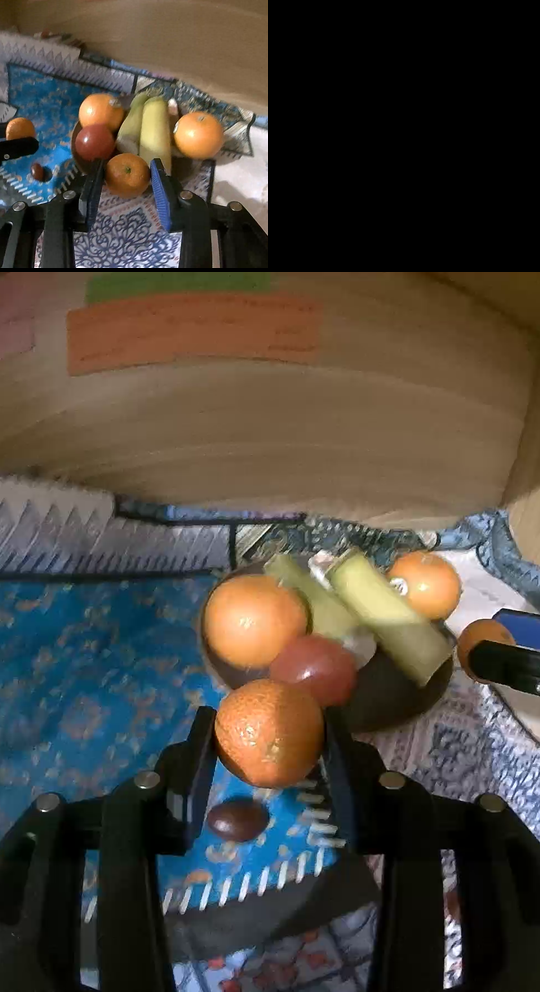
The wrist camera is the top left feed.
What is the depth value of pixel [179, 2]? 20.2 centimeters
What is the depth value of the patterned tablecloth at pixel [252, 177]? 19.4 centimeters
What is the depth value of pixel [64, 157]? 23.0 centimeters
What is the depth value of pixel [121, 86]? 32.6 centimeters
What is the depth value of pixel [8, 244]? 3.9 centimeters
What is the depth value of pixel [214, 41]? 22.4 centimeters
